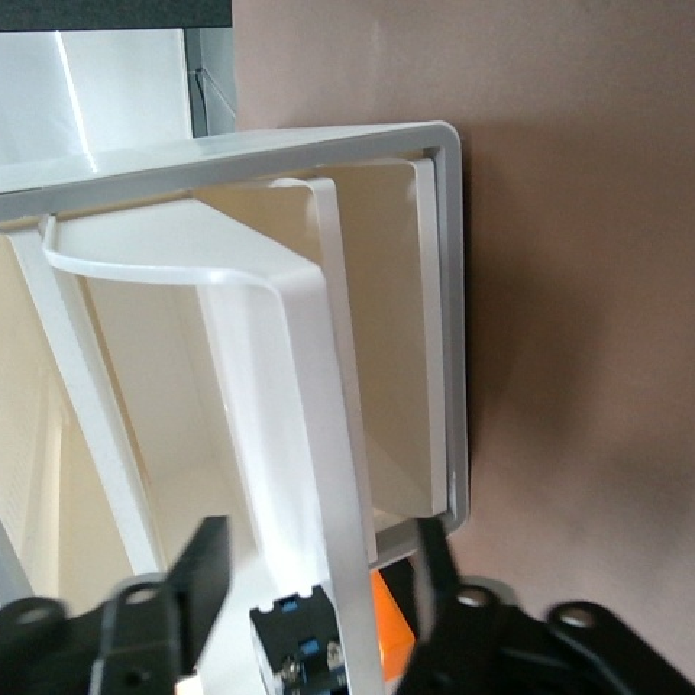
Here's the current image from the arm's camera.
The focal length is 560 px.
Check whether the white curved handle at [251, 312] sits less than 0.11 metres away from the jaw tips.
1) No
2) Yes
2
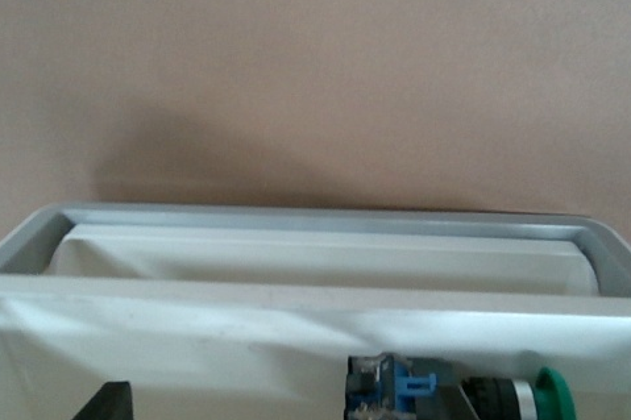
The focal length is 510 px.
Check whether the drawer at [286, 319] sits less than 0.016 metres away from the jaw tips.
1) Yes
2) No
2
